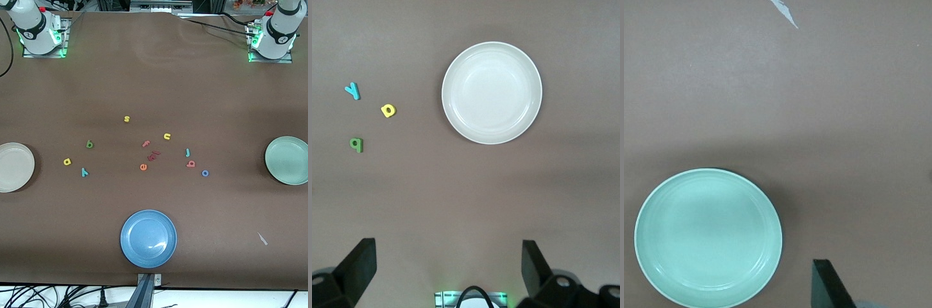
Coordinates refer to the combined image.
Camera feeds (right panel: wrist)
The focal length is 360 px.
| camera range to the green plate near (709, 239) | 50 cm. |
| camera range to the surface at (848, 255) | 53 cm. |
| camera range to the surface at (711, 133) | 48 cm. |
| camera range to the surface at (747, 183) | 47 cm. |
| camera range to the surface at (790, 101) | 48 cm. |
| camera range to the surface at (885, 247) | 53 cm. |
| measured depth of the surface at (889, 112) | 50 cm. |
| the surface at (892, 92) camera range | 50 cm. |
